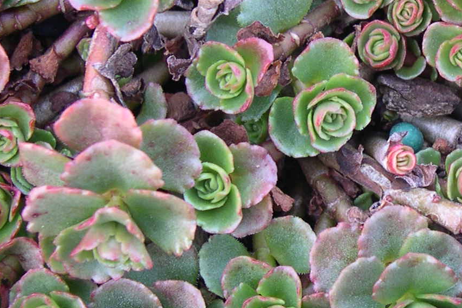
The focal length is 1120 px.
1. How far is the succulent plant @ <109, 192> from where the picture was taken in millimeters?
186
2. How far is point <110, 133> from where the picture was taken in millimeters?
186
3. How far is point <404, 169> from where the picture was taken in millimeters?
204
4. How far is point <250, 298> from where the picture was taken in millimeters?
195
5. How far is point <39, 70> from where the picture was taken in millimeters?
213
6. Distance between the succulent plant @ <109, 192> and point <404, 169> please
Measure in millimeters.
52
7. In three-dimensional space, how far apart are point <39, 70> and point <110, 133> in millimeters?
35
